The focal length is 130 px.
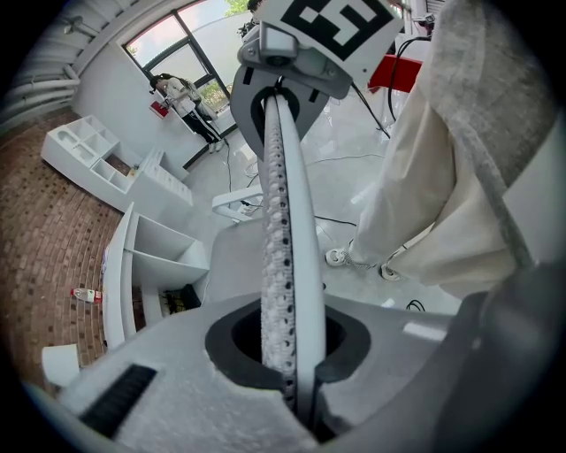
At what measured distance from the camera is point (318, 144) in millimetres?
1267

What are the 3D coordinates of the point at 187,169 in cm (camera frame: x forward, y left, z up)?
(206.3, 176.9, 98.9)

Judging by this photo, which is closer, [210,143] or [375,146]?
[375,146]

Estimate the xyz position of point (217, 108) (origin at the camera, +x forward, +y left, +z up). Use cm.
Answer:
(193.5, 123.9, 218.9)

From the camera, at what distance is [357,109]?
1393 millimetres

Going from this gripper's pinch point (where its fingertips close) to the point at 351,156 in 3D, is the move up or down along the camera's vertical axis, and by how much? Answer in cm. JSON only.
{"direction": "up", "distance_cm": 67.2}

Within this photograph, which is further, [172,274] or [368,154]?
[368,154]

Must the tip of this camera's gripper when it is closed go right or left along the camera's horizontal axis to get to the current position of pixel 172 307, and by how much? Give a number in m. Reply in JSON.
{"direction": "left", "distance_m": 1.091}

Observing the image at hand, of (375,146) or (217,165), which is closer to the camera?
(375,146)

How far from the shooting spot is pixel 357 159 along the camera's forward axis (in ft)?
3.440

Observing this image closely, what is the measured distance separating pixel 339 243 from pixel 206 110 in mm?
2955

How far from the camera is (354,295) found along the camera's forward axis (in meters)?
0.668

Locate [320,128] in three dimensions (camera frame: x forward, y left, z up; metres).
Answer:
(1.378, -0.450, 1.130)

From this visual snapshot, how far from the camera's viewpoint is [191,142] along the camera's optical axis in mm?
1879

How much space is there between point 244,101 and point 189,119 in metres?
2.908

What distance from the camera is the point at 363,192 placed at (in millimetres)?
915

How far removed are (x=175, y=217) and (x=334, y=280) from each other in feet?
6.196

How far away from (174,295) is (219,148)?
2172 millimetres

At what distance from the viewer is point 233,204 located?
1.282 meters

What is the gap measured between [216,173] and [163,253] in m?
1.181

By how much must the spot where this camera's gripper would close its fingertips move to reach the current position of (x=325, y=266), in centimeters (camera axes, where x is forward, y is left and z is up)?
(68.3, -26.0, -22.1)

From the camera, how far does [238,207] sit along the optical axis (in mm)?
1244

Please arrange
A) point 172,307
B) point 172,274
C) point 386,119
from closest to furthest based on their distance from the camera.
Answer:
point 172,274 → point 172,307 → point 386,119

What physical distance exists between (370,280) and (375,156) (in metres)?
1.067

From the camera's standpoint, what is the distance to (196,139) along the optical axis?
6.229 feet

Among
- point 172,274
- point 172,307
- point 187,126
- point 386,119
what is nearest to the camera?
point 172,274

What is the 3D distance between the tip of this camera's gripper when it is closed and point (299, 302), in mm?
65
